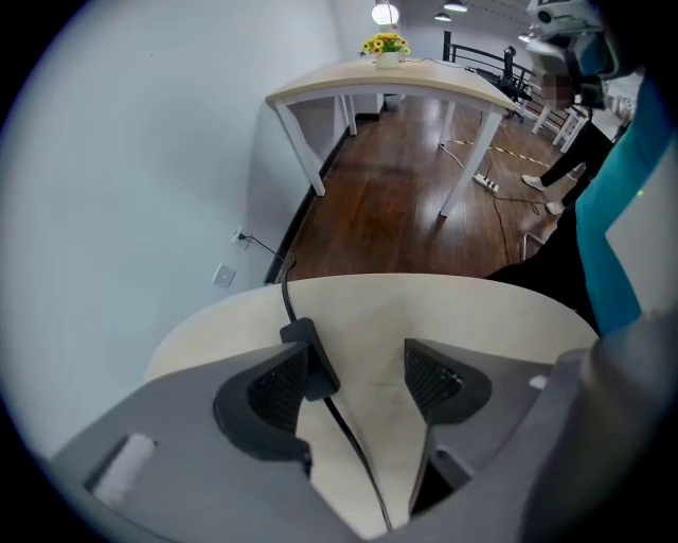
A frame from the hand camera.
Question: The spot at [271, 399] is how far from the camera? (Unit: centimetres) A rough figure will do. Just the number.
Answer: 5

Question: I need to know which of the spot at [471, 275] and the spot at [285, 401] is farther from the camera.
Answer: spot at [471, 275]

